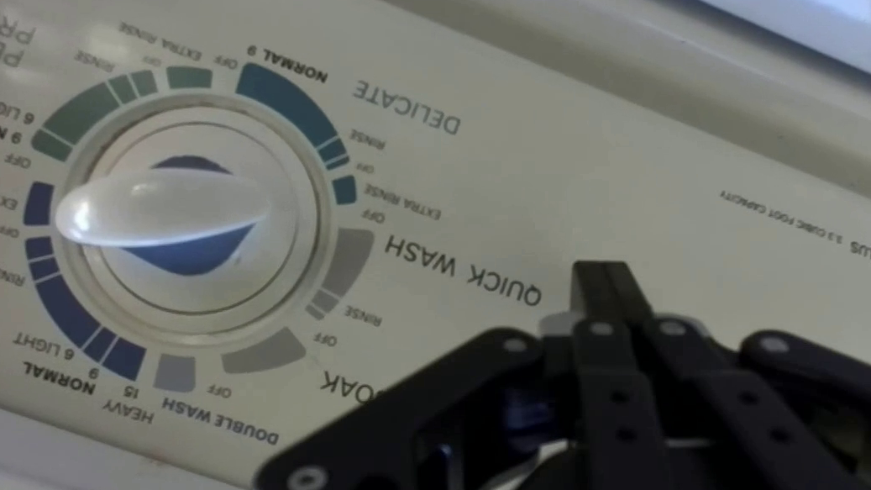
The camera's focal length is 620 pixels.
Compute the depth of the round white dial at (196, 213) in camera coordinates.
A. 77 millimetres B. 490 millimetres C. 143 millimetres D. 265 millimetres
C

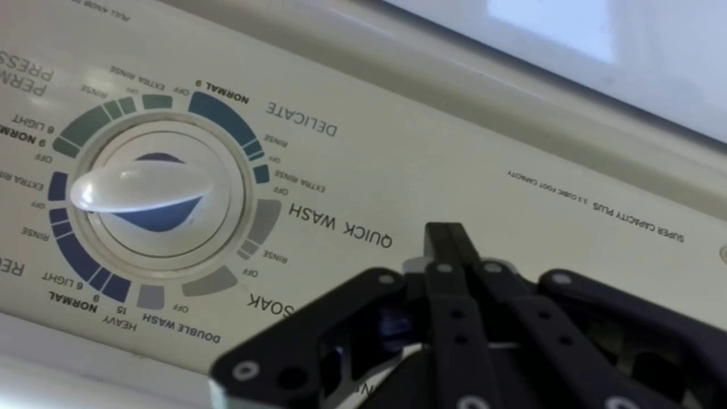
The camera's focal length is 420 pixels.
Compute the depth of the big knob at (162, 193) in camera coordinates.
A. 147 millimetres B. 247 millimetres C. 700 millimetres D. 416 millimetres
A

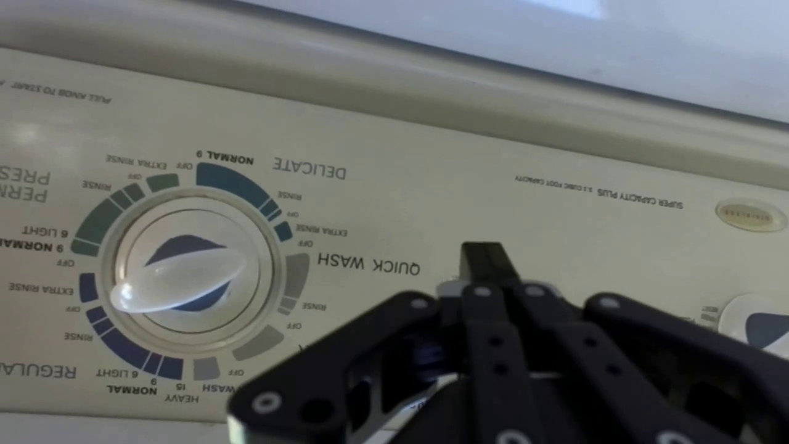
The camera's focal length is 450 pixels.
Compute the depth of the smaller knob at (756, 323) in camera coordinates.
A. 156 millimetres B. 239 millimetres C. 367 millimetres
B

